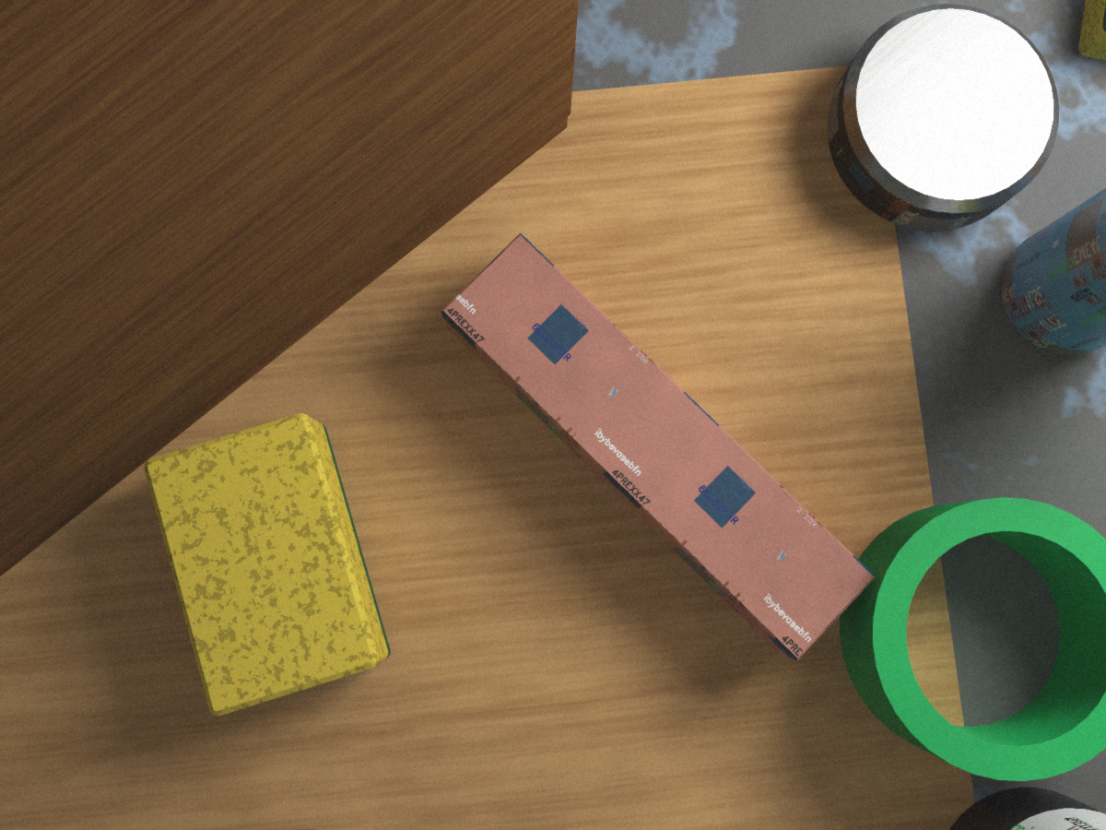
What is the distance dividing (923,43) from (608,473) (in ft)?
0.686

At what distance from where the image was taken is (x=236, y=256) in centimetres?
36.7

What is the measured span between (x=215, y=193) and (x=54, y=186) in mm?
62

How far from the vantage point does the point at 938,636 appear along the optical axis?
0.477 m

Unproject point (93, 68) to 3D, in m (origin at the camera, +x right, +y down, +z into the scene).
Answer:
(-0.090, -0.068, 0.236)

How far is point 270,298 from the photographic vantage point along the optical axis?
0.421m

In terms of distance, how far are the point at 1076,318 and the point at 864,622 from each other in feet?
0.449

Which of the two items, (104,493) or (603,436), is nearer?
(603,436)

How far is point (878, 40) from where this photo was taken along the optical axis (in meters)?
0.468

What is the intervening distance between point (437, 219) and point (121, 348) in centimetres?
15.5

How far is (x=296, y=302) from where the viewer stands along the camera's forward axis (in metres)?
0.444

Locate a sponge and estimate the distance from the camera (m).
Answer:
(266, 563), 0.438 m

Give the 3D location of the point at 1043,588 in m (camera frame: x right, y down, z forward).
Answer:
(0.196, 0.070, 0.480)

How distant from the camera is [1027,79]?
467 millimetres

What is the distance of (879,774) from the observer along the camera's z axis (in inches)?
18.51

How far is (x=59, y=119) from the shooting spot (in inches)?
9.52

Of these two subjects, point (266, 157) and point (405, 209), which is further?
point (405, 209)
